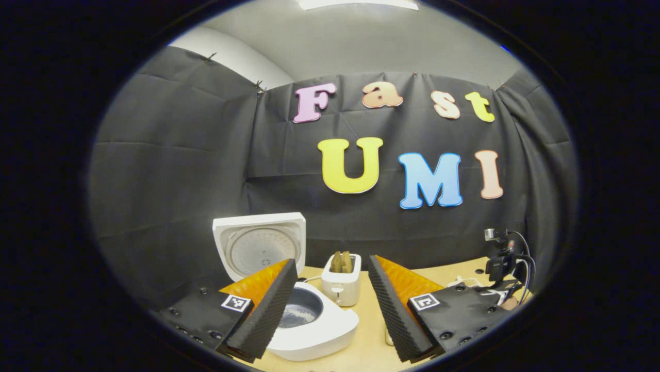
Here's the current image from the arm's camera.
- I need the actual distance from the point at 369,120 to the point at 260,81, not the on-screen one.
(1) 74.7 cm
(2) 110.0 cm
(3) 50.7 cm
(4) 162.0 cm
- (2)
- Depth reading at the point at 416,202?
(1) 200.0 cm
(2) 124.0 cm
(3) 47.7 cm
(4) 76.9 cm
- (4)
- Estimate the camera's range to the point at 264,234.
(1) 39.3 cm
(2) 9.7 cm
(3) 4.8 cm
(4) 19.6 cm
- (1)
